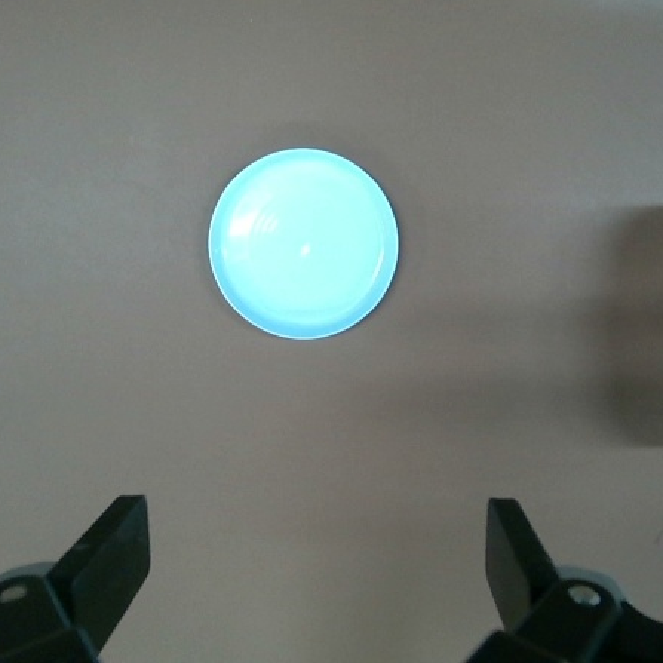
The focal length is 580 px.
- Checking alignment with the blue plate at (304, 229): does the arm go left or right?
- Easy: left.
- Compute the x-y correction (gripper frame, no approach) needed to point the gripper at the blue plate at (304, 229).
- The gripper should go 39 mm left and 110 mm up.
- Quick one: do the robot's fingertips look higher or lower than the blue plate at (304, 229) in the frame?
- In the frame, the robot's fingertips appear lower than the blue plate at (304, 229).
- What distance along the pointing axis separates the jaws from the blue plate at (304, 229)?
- 422 mm along the approach axis.
